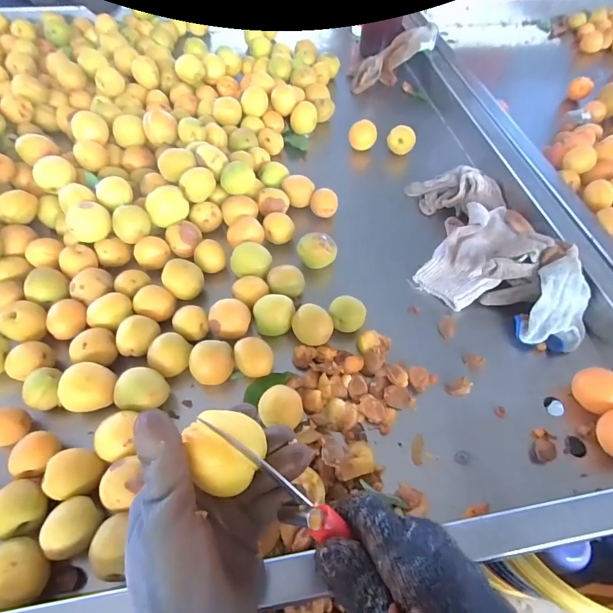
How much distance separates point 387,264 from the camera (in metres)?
0.561

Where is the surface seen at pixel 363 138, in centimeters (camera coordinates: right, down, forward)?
(9.3, -27.4, 62.6)

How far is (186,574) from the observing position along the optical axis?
17.8 centimetres

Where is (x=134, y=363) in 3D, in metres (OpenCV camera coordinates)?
(-0.181, 0.060, 0.406)

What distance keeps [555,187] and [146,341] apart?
0.541m

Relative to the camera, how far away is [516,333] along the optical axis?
428 mm

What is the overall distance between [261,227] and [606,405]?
41.0cm

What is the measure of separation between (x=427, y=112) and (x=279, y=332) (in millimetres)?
604

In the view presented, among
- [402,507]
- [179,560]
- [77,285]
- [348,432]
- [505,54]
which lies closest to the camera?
[179,560]

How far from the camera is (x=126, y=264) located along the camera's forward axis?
0.469 m

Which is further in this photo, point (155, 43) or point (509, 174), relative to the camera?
point (155, 43)

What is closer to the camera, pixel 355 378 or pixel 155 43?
pixel 355 378

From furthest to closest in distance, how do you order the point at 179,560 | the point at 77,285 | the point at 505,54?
1. the point at 505,54
2. the point at 77,285
3. the point at 179,560

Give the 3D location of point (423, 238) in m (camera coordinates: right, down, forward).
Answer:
(0.167, -0.096, 0.548)

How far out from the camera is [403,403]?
1.242 ft

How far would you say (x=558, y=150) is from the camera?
1.898 ft

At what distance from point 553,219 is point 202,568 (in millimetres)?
521

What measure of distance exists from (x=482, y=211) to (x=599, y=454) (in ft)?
0.945

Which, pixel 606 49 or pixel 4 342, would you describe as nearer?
pixel 4 342

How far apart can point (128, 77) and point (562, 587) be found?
0.984 metres

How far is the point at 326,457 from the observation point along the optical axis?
1.071 ft

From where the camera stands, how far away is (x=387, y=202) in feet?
2.017

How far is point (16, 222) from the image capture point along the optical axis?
0.466 metres
